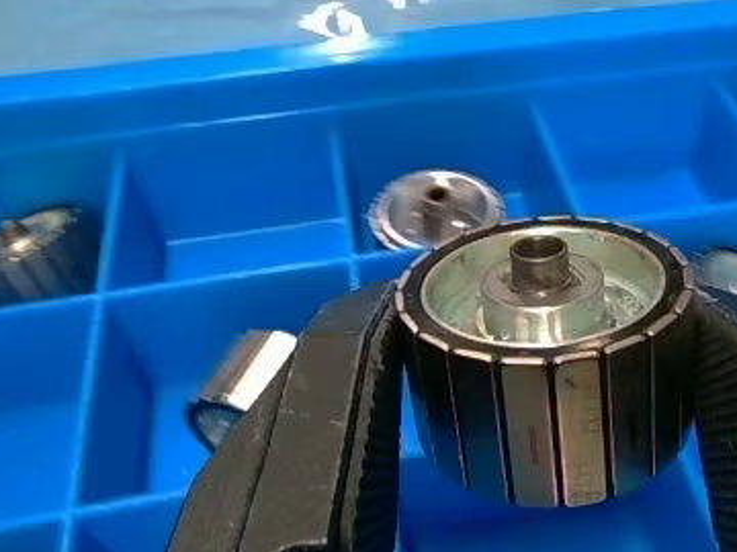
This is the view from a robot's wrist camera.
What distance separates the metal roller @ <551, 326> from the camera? 8.5 centimetres
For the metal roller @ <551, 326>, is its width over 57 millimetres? No
